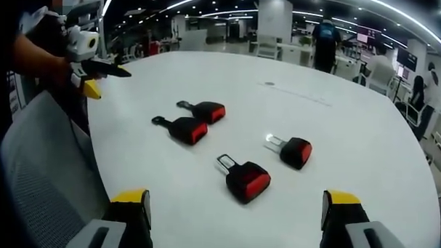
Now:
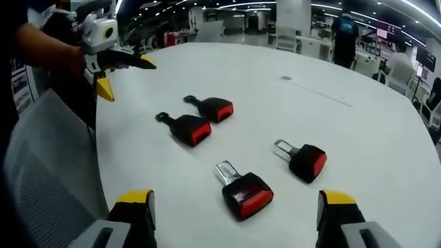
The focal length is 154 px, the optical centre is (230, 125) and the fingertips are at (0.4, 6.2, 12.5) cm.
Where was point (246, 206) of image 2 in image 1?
[249, 187]
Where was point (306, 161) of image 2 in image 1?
[295, 151]
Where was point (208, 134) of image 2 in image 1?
[204, 133]
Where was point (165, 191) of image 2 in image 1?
[167, 186]
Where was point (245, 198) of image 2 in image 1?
[248, 181]
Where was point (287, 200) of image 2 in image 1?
[282, 183]
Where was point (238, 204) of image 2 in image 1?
[242, 187]
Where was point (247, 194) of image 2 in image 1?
[249, 178]
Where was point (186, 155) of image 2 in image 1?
[185, 152]
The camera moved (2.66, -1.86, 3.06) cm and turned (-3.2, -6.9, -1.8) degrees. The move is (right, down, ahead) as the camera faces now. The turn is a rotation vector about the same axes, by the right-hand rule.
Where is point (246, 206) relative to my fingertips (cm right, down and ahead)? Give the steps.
Same point in image 1: (249, 187)
Lens distortion: too large to triangulate
Depth by eye ~ 15.3 cm
Right of the camera ~ 1.8 cm
Down from the camera ~ 8.9 cm
From the fingertips = (right, down, depth) - fingertips = (1.8, 8.9, 15.3) - (0.4, 6.2, 12.5) = (1.4, 2.7, 2.8) cm
Between the fingers? no
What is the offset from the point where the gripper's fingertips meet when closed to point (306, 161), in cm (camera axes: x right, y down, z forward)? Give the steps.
Same point in image 1: (295, 151)
Lens distortion: too large to triangulate
Depth by eye ~ 19.4 cm
Right of the camera ~ 10.8 cm
Down from the camera ~ 5.1 cm
From the fingertips = (right, down, depth) - fingertips = (10.8, 5.1, 19.4) - (0.4, 6.2, 12.5) = (10.4, -1.1, 6.9) cm
Between the fingers? no
